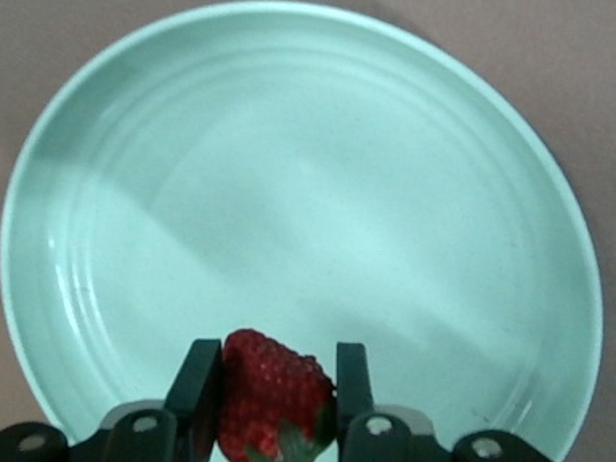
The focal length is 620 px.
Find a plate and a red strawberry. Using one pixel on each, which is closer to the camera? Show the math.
Plate: pixel (281, 167), depth: about 21.0 cm
Red strawberry: pixel (276, 416), depth: about 13.7 cm
Depths: 13.7 < 21.0
Closer to the camera: red strawberry
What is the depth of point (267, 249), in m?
0.218
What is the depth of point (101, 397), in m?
0.236
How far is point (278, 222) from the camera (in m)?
0.215
